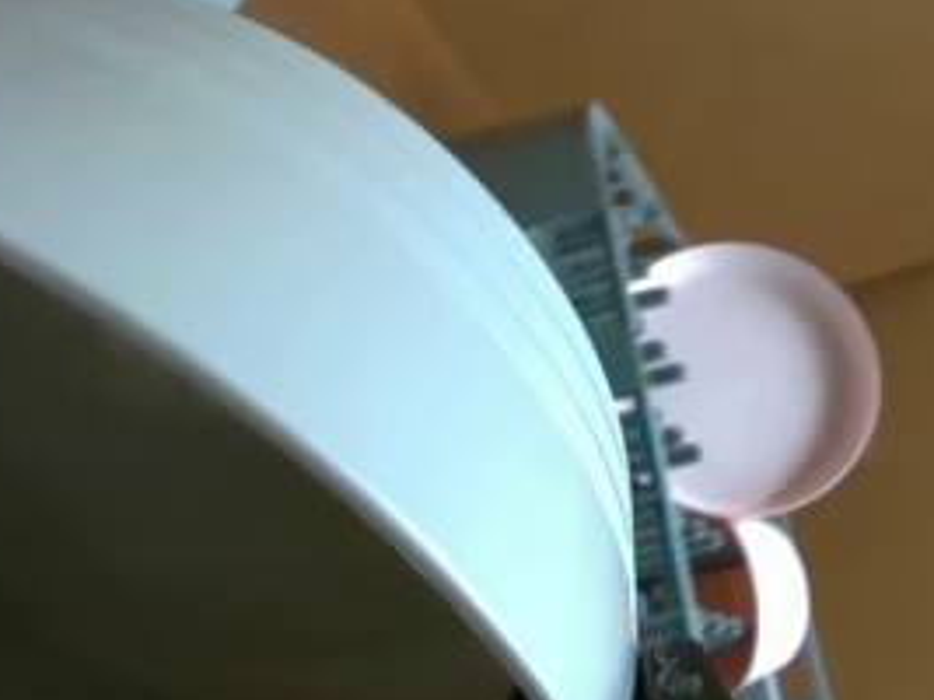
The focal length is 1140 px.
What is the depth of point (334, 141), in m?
0.085
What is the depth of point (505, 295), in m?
0.089
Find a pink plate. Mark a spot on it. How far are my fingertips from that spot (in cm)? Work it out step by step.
Where the fingertips would meet: pixel (610, 685), depth ≈ 9.5 cm
Pink plate: pixel (771, 400), depth ≈ 75.3 cm
Forward = object depth - fingertip depth = 75.3 - 9.5 = 65.8 cm
Right of the fingertips ≈ 9.9 cm
Down from the fingertips ≈ 4.4 cm
Distance = sqrt(forward^2 + right^2 + down^2) = sqrt(65.8^2 + 9.9^2 + 4.4^2) = 66.7 cm
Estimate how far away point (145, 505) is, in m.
0.134
